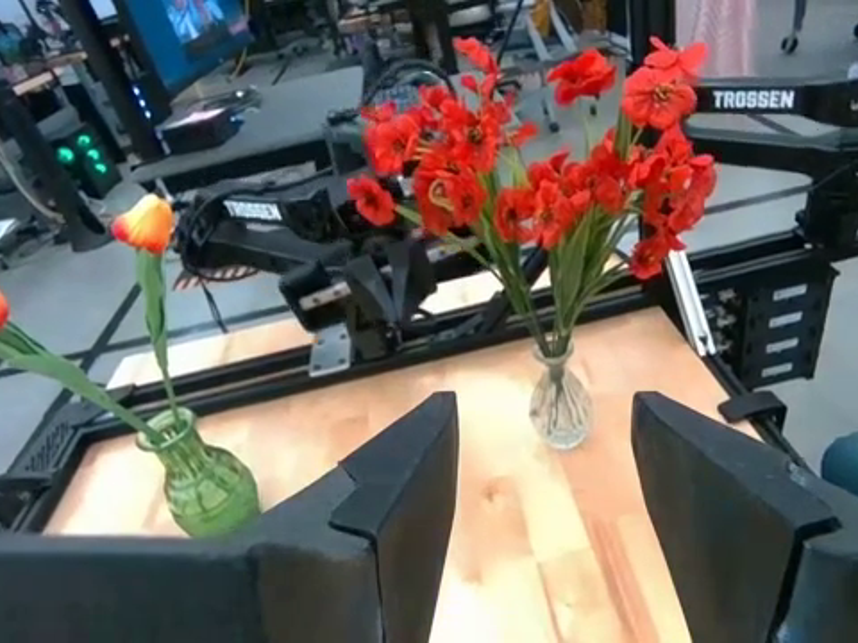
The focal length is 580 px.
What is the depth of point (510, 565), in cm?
48.0
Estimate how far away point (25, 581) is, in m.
0.04
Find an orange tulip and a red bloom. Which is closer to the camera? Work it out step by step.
Orange tulip: at (145, 224), depth ≈ 41.1 cm
Red bloom: at (583, 77), depth ≈ 34.1 cm
Depths: 34.1 < 41.1
Answer: red bloom
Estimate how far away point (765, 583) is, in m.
0.06
